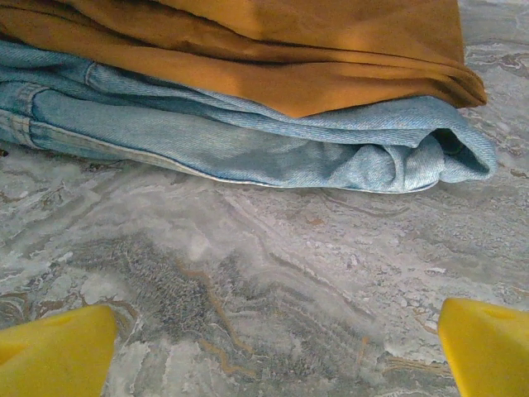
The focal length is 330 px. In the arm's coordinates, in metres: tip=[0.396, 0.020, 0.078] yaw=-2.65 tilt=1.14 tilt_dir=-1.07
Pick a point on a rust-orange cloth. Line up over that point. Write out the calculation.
Rust-orange cloth: at (298, 57)
Going straight down, the gripper lands at: (275, 369)
Error right in the picture ≈ 0.015 m
Error up in the picture ≈ 0.147 m
Picture right, in the arm's axes = (cos(yaw), sin(yaw)) = (cos(-2.65), sin(-2.65)) = (-0.882, -0.472)
Picture up, in the arm's axes = (-sin(yaw), cos(yaw)) = (0.472, -0.882)
Move = error right × picture right + error up × picture up = 0.015 × (-0.882, -0.472) + 0.147 × (0.472, -0.882) = (0.056, -0.137) m
Target = tip + move = (0.396, 0.020) + (0.056, -0.137) = (0.452, -0.117) m
Length of the move = √(0.056² + (-0.137)²) = 0.148 m
Already lined up (within 0.02 m)? 0.148 ≥ 0.02, so no
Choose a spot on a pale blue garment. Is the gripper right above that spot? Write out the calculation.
Pale blue garment: at (67, 103)
Going straight down, the gripper lands at: (275, 369)
Error right in the picture ≈ -0.126 m
Error up in the picture ≈ 0.139 m
Picture right, in the arm's axes = (cos(yaw), sin(yaw)) = (cos(-2.65), sin(-2.65)) = (-0.882, -0.472)
Picture up, in the arm's axes = (-sin(yaw), cos(yaw)) = (0.472, -0.882)
Move = error right × picture right + error up × picture up = -0.126 × (-0.882, -0.472) + 0.139 × (0.472, -0.882) = (0.177, -0.063) m
Target = tip + move = (0.396, 0.020) + (0.177, -0.063) = (0.573, -0.043) m
Length of the move = √(0.177² + (-0.063)²) = 0.188 m
Lined up (within 0.02 m)? 0.188 ≥ 0.02, so no
